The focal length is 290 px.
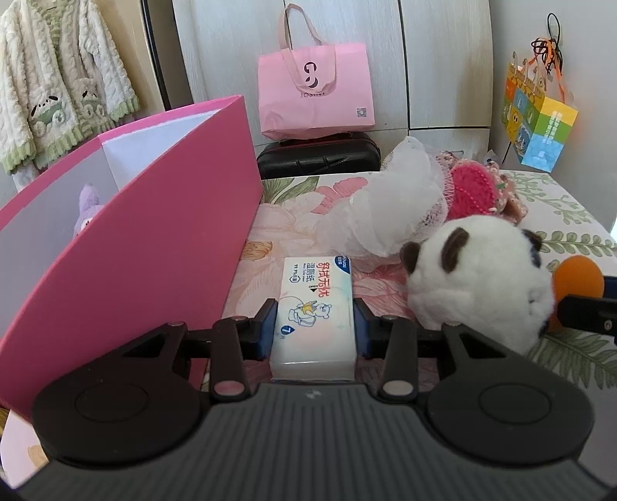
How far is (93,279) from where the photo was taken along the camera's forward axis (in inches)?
3.02

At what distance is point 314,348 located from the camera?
0.125m

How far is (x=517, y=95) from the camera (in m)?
0.555

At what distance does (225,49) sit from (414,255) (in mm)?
909

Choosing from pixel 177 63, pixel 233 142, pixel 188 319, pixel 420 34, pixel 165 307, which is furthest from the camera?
pixel 177 63

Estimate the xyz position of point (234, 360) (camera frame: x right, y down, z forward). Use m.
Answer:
(-0.022, 0.035, 0.075)

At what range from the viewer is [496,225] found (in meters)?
0.111

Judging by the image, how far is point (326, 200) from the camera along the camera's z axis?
28.7 cm

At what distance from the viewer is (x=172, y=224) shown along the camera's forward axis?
0.132 metres

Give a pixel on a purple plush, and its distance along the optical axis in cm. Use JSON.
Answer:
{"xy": [87, 204], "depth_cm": 20.1}

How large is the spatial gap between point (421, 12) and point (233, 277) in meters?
0.963

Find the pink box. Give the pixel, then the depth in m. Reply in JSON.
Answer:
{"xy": [154, 246], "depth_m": 0.116}

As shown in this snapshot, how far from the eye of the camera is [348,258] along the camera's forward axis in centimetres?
17.1

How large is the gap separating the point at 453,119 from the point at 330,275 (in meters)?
0.984

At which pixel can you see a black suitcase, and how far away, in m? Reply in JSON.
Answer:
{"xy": [318, 154], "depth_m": 0.759}

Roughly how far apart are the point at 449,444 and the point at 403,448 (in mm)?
10

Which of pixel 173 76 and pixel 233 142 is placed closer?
pixel 233 142

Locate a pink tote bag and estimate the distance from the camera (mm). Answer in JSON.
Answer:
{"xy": [314, 96], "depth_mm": 727}

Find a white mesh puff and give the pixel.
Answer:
(393, 208)

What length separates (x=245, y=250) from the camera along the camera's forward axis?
0.237 m

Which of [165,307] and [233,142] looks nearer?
[165,307]

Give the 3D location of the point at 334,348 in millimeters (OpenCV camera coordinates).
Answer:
(10, 50, 124)
